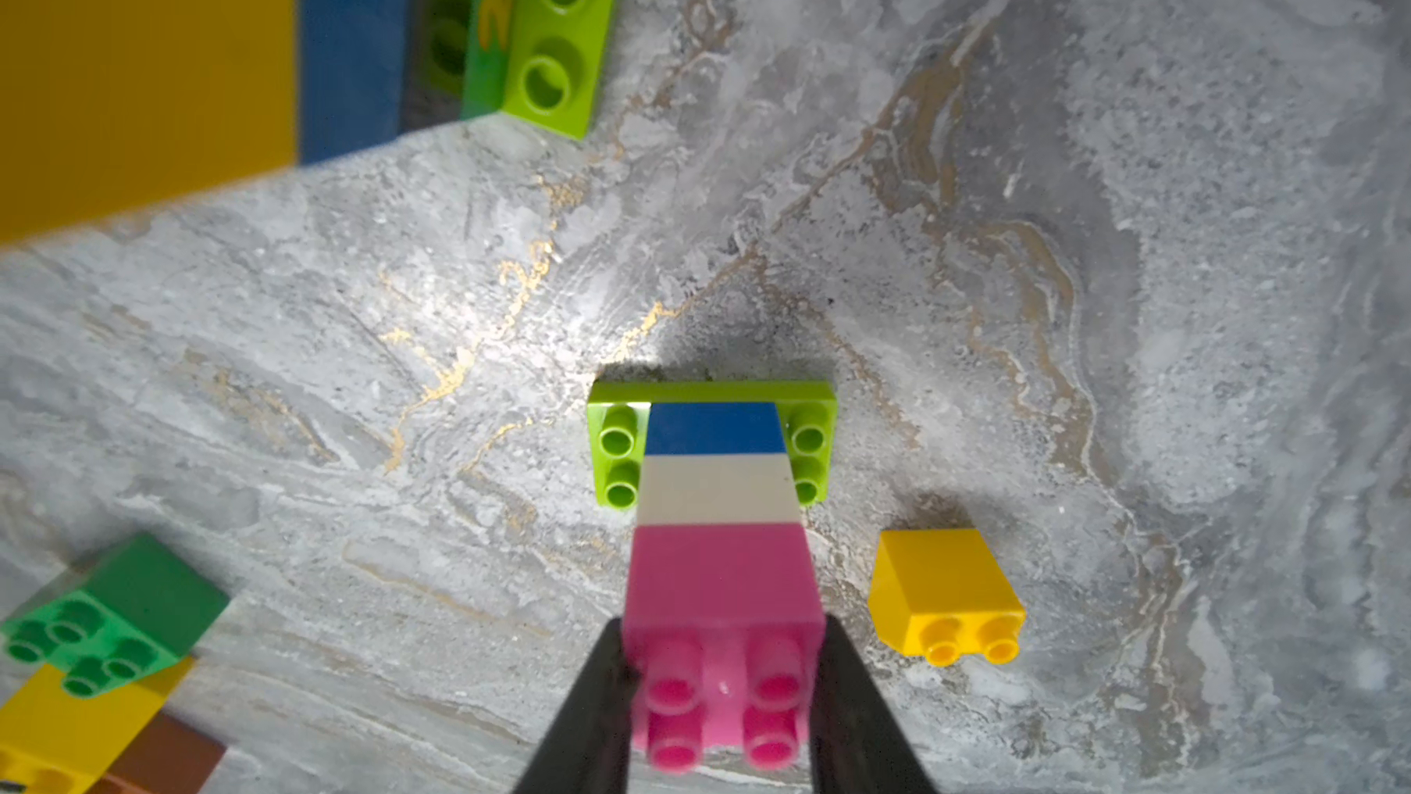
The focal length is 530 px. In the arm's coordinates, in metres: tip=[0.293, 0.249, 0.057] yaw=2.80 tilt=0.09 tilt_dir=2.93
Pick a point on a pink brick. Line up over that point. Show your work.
Pink brick: at (726, 620)
Spot straight below the gripper: (730, 648)
Offset right in the picture ≈ -0.002 m
Offset up in the picture ≈ 0.020 m
Picture right, in the arm's axes = (cos(yaw), sin(yaw)) = (cos(2.80), sin(2.80)) = (-0.942, 0.335)
Picture up, in the arm's axes = (-sin(yaw), cos(yaw)) = (-0.335, -0.942)
Move = offset right * picture right + offset up * picture up = -0.002 * (-0.942, 0.335) + 0.020 * (-0.335, -0.942) = (-0.005, -0.020) m
Target = tip + move = (0.293, 0.249) + (-0.005, -0.020) = (0.288, 0.229) m
Distance to move = sqrt((-0.005)^2 + (-0.020)^2) = 0.021 m
Lined up before the move (within 0.02 m)? 0.021 >= 0.02, so no
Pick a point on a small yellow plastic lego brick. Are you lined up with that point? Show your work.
Small yellow plastic lego brick: at (945, 604)
Spot straight below the gripper: (730, 648)
Offset right in the picture ≈ 0.060 m
Offset up in the picture ≈ -0.032 m, after correcting for the viewing angle (in raw pixels, the point is above the landing spot)
Picture right, in the arm's axes = (cos(yaw), sin(yaw)) = (cos(2.80), sin(2.80)) = (-0.942, 0.335)
Picture up, in the arm's axes = (-sin(yaw), cos(yaw)) = (-0.335, -0.942)
Move = offset right * picture right + offset up * picture up = 0.060 * (-0.942, 0.335) + (-0.032) * (-0.335, -0.942) = (-0.046, 0.050) m
Target = tip + move = (0.293, 0.249) + (-0.046, 0.050) = (0.247, 0.299) m
Distance to move = sqrt((-0.046)^2 + 0.050^2) = 0.068 m
Lined up (within 0.02 m)? 0.068 >= 0.02, so no
